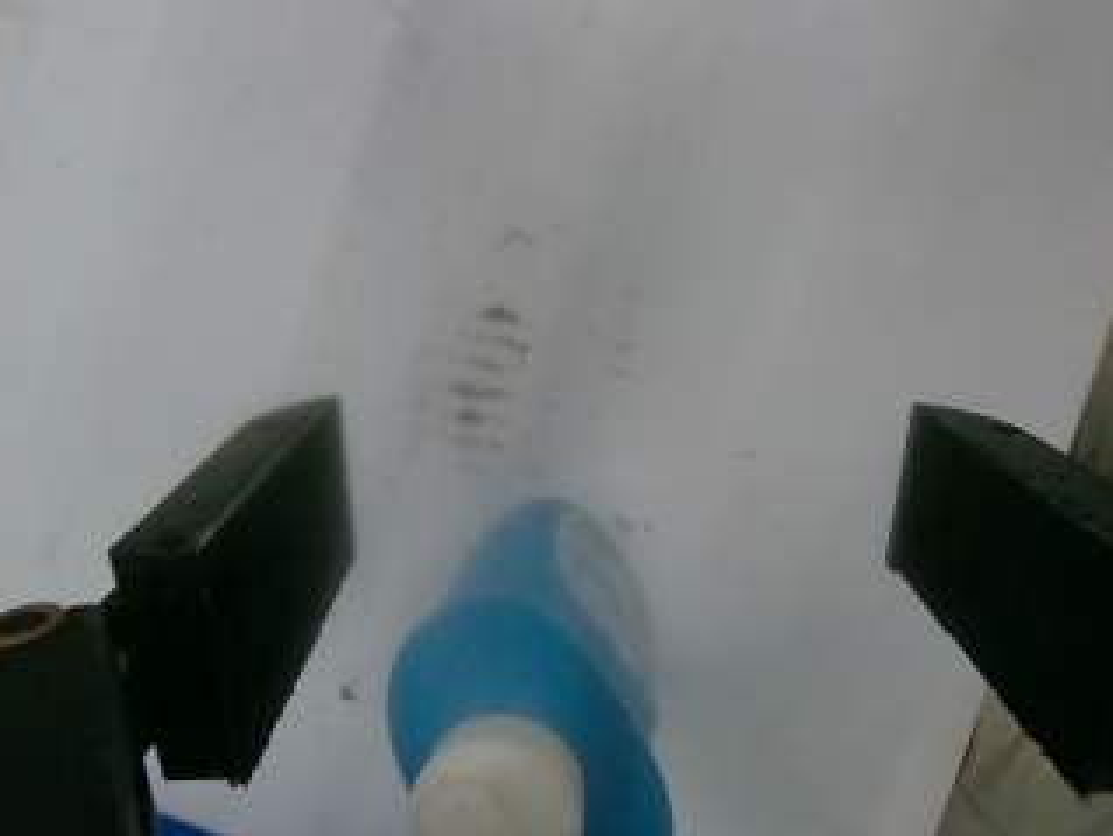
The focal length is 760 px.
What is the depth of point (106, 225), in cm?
33.7
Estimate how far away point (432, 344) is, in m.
0.326
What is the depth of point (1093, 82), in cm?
29.7
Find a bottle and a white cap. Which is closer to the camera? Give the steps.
Bottle: pixel (516, 697), depth ≈ 15.6 cm
White cap: pixel (498, 792), depth ≈ 13.1 cm
Compare the depths: 13.1 < 15.6
Answer: white cap
